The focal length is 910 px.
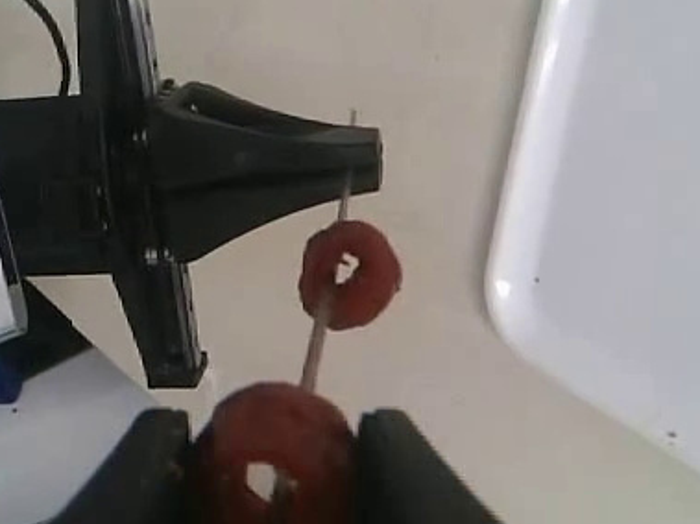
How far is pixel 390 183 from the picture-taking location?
47.2 cm

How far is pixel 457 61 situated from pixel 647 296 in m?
0.139

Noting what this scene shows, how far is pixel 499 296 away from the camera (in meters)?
0.407

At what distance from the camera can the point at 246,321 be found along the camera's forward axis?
0.612m

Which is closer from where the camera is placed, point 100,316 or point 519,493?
point 519,493

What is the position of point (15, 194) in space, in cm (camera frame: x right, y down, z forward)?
(-10.3, -2.1, 27.3)

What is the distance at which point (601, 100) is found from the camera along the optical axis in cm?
36.0

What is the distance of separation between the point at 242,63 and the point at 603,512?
34.4 cm

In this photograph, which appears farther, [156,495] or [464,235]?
[464,235]

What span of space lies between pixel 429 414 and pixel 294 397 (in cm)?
36.7

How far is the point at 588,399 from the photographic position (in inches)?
15.02

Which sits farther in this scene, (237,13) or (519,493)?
(237,13)

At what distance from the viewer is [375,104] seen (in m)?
0.474

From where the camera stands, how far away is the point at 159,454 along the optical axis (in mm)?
100

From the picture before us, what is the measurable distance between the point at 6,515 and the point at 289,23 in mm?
1099

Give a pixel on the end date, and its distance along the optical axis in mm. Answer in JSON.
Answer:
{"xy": [274, 504], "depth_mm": 104}

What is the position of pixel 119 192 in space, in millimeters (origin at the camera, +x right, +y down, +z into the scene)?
(-68, -20, 264)

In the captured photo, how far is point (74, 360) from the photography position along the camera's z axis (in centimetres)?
139.4
